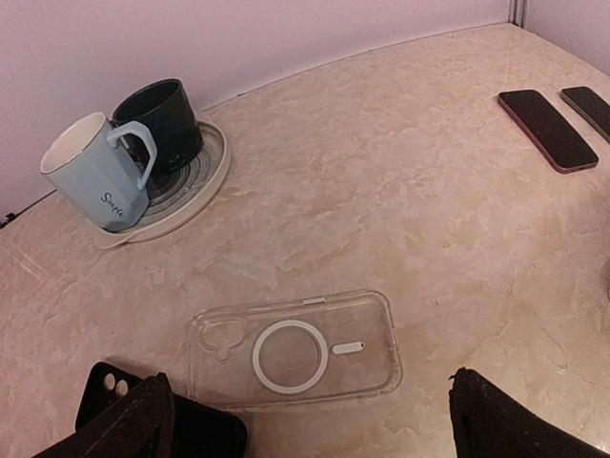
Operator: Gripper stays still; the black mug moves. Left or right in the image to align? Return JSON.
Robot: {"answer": "right"}
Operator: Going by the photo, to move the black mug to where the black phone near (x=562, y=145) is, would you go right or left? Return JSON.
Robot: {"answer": "right"}
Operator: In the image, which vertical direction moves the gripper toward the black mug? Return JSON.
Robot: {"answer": "up"}
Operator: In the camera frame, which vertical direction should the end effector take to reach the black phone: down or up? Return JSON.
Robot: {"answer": "up"}
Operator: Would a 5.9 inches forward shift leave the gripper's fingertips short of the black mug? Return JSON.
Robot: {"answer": true}
